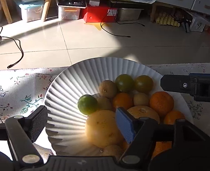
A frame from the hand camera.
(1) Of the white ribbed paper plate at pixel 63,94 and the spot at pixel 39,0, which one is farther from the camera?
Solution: spot at pixel 39,0
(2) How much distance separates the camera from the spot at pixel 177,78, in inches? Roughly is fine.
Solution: 6
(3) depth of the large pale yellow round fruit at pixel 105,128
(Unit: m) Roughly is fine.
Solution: 0.18
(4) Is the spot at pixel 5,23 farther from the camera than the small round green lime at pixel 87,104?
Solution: yes
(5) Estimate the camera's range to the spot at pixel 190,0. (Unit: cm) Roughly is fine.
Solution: 120
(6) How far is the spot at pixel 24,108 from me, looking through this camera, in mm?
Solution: 215
